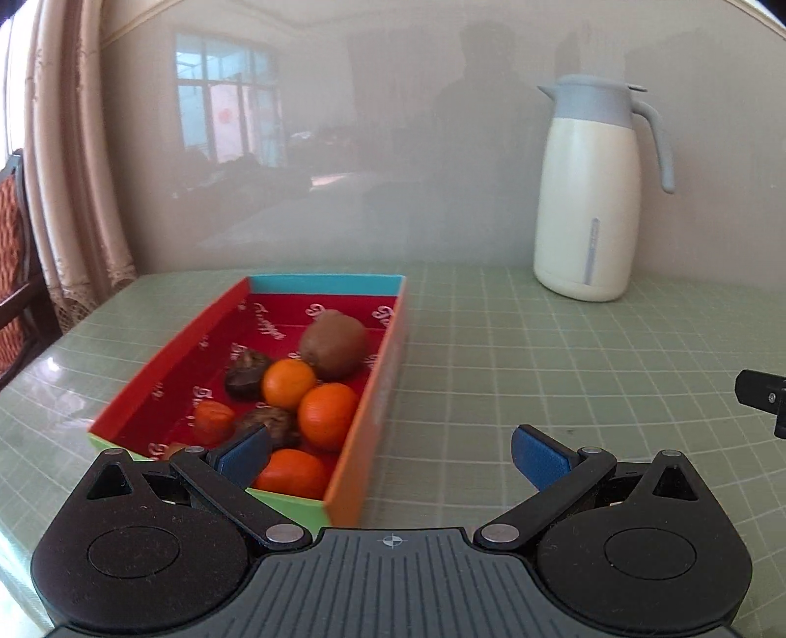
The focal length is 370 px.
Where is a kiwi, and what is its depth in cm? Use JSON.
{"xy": [334, 344], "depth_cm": 27.0}
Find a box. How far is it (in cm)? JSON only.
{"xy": [266, 313], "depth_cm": 36.4}
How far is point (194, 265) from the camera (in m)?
0.588
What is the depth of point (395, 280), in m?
0.322
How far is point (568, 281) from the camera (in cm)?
38.1
